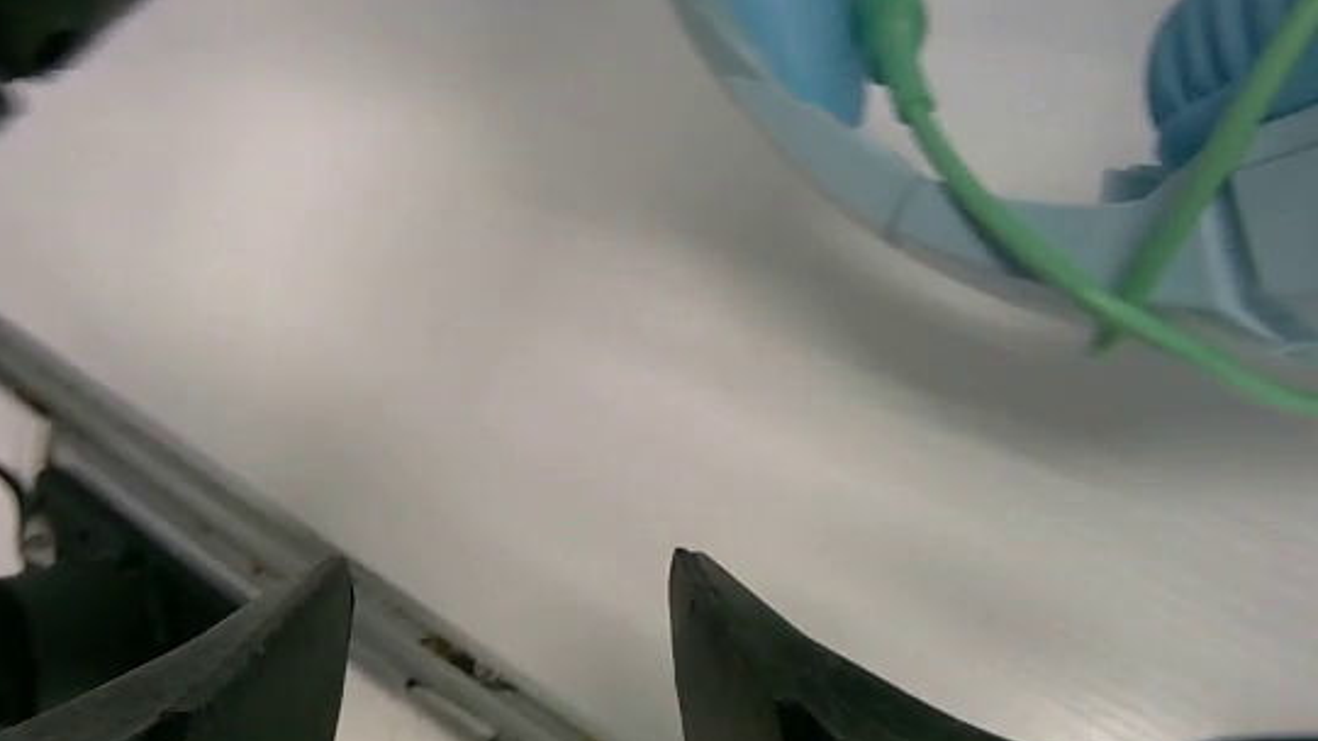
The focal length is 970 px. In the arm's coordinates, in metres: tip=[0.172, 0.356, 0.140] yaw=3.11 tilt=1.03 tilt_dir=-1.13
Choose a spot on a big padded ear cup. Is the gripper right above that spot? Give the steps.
Big padded ear cup: at (1224, 23)
Going straight down, the gripper lands at: (805, 521)
Gap right in the picture ~ 0.091 m
Gap up in the picture ~ 0.066 m
Picture right, in the arm's axes = (cos(yaw), sin(yaw)) = (cos(3.11), sin(3.11)) = (-1.000, 0.032)
Picture up, in the arm's axes = (-sin(yaw), cos(yaw)) = (-0.032, -1.000)
Move = gap right * picture right + gap up * picture up = 0.091 * (-1.000, 0.032) + 0.066 * (-0.032, -1.000) = (-0.093, -0.063) m
New position = tip + move = (0.172, 0.356) + (-0.093, -0.063) = (0.079, 0.293) m
Length of the move = sqrt((-0.093)**2 + (-0.063)**2) = 0.112 m
Lined up (within 0.02 m)? 0.112 >= 0.02, so no
